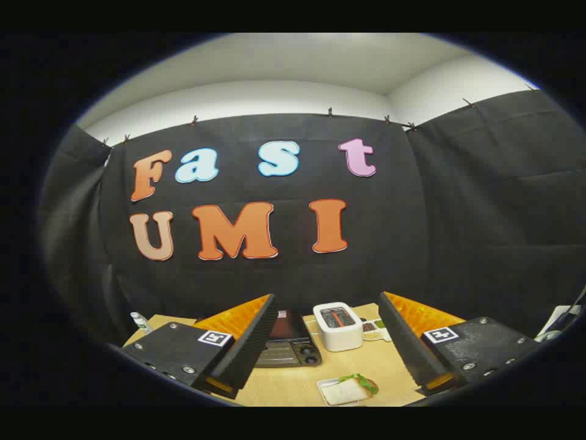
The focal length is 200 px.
Q1. The spot at (438,204) — depth?
A1. 39.9 in.

Q2. Work out how far the spot at (417,288) is from the camera's viewpoint.
A2. 37.3 in.

Q3. camera to the spot at (192,177) distance pls
A3. 40.3 in.

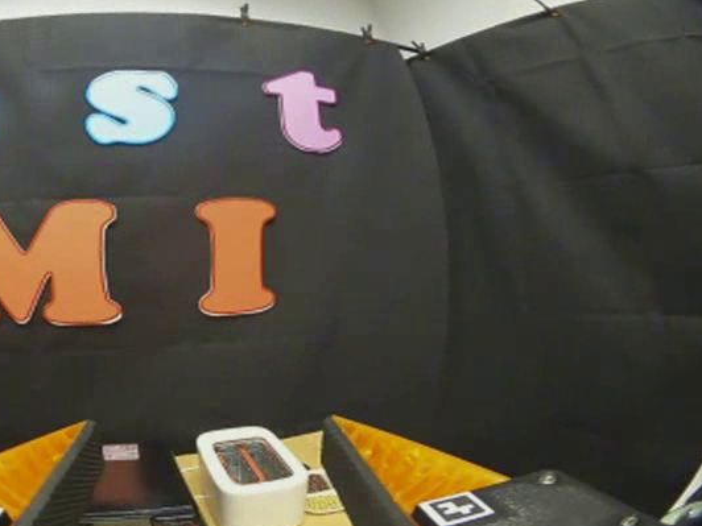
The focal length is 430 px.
Q4. The spot at (164,409) — depth?
A4. 32.4 in.

Q5. Work out how far the spot at (170,346) is from the camera's viewpoint.
A5. 33.6 in.

Q6. camera to the spot at (1,501) distance pls
A6. 2.4 in.

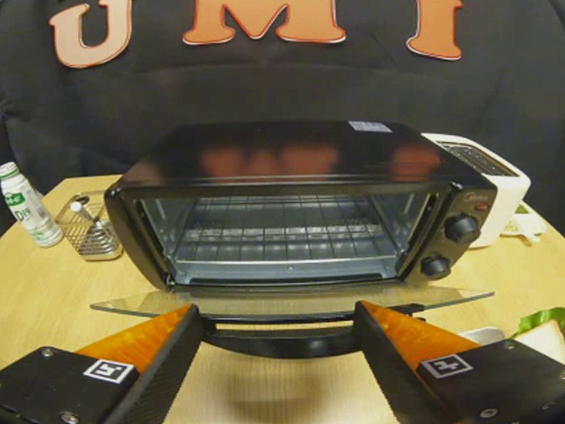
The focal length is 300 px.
Q7. The green label near (26,205) — depth?
A7. 14.3 in.

Q8. Work out how far the black toaster oven near (306,171) is from the camera's viewpoint.
A8. 10.2 in.

Q9. camera to the spot at (167,364) distance pls
A9. 3.7 in.

